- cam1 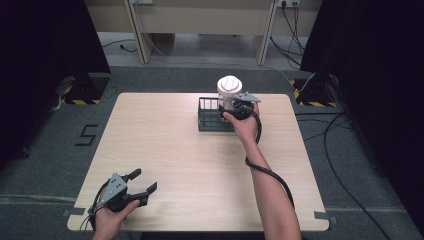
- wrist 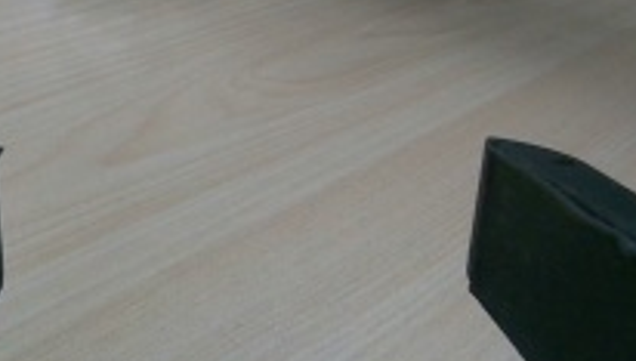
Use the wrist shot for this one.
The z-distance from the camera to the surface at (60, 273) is nineteen centimetres.
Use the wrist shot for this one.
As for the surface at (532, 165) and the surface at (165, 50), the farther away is the surface at (165, 50).
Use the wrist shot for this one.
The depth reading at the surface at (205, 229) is twenty-one centimetres.
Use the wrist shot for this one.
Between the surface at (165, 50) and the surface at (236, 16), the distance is five centimetres.
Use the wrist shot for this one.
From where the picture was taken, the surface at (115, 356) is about seventeen centimetres away.
